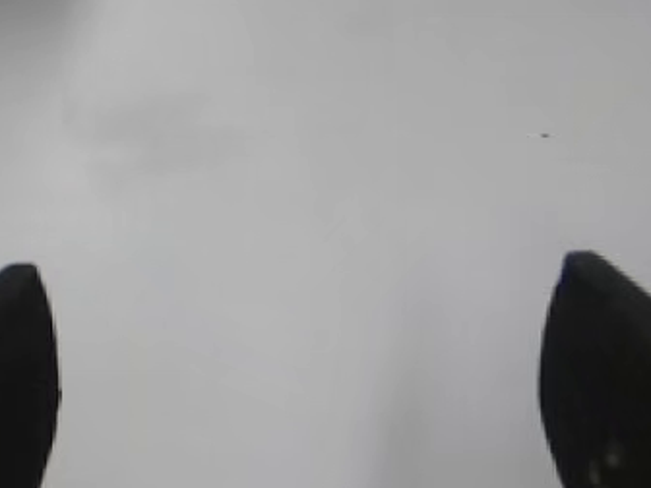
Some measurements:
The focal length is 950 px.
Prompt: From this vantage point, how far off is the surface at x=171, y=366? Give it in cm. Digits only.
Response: 30.2

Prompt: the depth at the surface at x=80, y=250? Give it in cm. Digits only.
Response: 30.5

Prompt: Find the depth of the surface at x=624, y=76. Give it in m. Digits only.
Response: 0.309

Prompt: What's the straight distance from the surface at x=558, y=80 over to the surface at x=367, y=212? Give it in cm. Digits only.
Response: 7.7

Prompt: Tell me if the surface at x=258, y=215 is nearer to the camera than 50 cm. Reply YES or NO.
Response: YES

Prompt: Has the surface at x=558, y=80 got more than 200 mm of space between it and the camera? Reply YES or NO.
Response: YES

